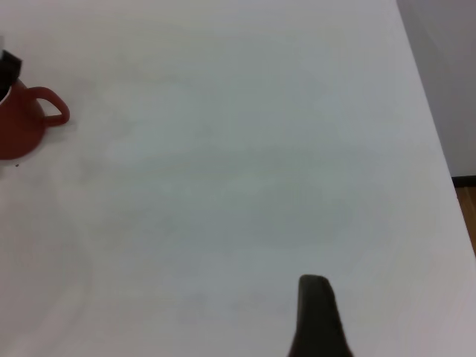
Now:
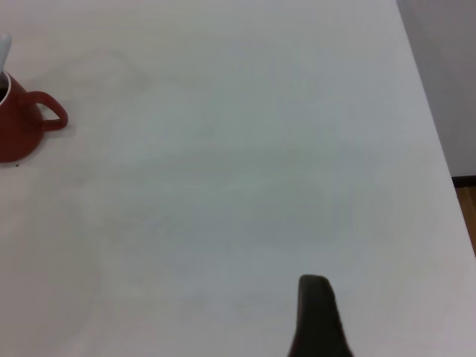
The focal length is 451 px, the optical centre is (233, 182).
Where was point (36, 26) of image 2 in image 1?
[38, 22]
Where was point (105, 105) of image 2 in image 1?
[107, 102]
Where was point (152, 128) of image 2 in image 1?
[153, 126]
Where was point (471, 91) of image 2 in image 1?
[472, 91]
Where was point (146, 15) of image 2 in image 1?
[148, 13]
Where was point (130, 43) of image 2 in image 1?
[132, 40]
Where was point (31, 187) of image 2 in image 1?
[32, 184]
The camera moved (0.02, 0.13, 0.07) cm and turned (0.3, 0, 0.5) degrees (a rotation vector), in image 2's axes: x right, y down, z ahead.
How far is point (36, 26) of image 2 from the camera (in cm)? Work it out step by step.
Same point in image 1: (38, 22)
Lens distortion: small
Without the rotation = (38, 22) rotated by (-0.3, 0, -0.5) degrees = (37, 26)
Shift in x = 37 - 36 = 1 px, too small to triangulate
Depth ≈ 56.3 cm
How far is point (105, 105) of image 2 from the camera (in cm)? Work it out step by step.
Same point in image 1: (107, 102)
Lens distortion: small
Without the rotation = (107, 102) rotated by (-0.3, 0, -0.5) degrees = (106, 106)
Shift in x = 106 - 105 = 1 px, too small to triangulate
Depth ≈ 50.6 cm
